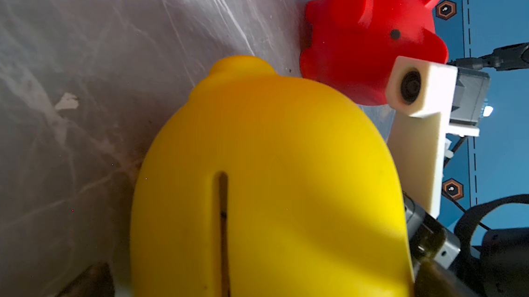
fingertips to the yellow plastic piggy bank @ column 271, row 249 under 1.8 inches?
=> Yes
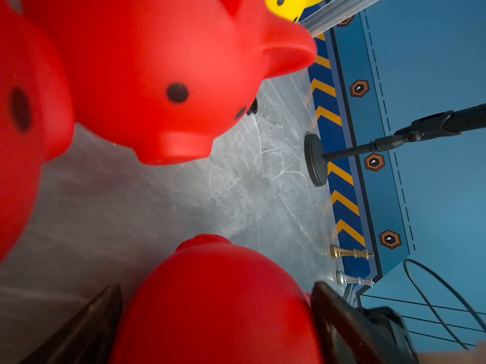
fingertips to the red piggy bank @ column 170, row 65 under 2 inches?
=> No
